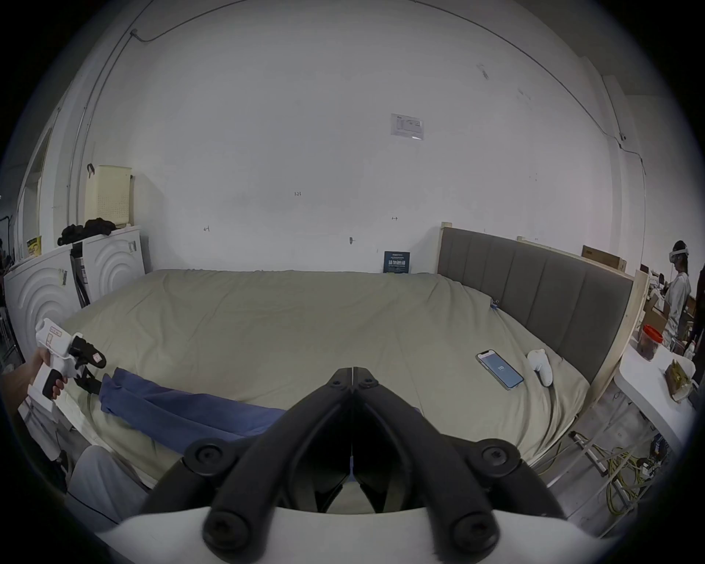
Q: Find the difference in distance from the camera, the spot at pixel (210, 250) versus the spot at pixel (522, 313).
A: The spot at pixel (210, 250) is farther by 0.61 m.
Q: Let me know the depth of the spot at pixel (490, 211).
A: I'd say 1.30 m.
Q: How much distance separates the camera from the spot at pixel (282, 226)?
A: 1.21 m.
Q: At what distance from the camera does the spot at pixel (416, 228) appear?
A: Maybe 1.30 m.
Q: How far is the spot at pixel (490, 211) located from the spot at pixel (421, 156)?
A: It's about 0.67 m.
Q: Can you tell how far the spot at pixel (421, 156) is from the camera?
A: 1.15 m, roughly.
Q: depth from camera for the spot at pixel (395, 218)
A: I'd estimate 1.26 m.
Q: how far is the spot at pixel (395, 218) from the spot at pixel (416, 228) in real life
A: The distance is about 0.16 m.
